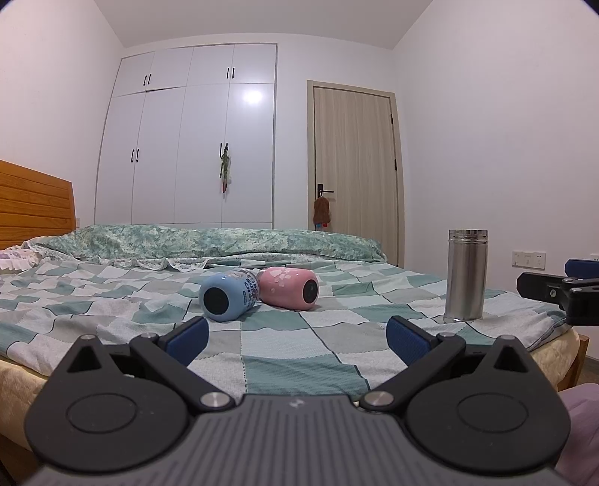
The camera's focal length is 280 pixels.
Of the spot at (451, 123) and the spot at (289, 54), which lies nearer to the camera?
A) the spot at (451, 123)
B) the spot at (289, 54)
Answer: A) the spot at (451, 123)
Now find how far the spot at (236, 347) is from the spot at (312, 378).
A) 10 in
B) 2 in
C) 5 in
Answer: C) 5 in
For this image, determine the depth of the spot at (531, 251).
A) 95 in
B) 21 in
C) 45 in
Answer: C) 45 in
